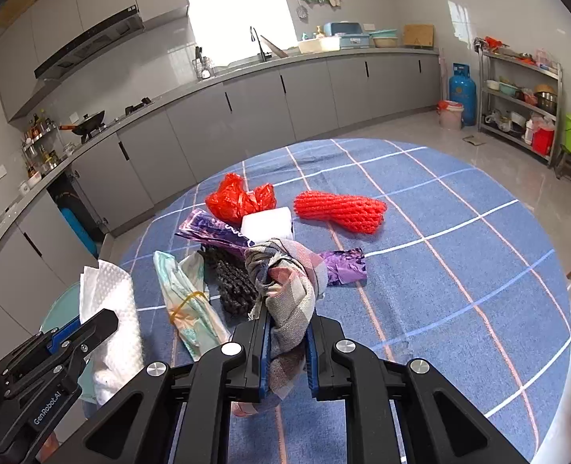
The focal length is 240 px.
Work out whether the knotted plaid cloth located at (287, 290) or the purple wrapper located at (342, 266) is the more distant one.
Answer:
the purple wrapper
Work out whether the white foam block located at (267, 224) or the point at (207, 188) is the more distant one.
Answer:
the point at (207, 188)
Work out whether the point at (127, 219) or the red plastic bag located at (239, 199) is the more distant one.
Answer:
the point at (127, 219)
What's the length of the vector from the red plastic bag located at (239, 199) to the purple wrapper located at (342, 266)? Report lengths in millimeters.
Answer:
160 mm
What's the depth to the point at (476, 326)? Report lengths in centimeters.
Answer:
14.2 cm
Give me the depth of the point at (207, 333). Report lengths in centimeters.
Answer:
16.1 cm
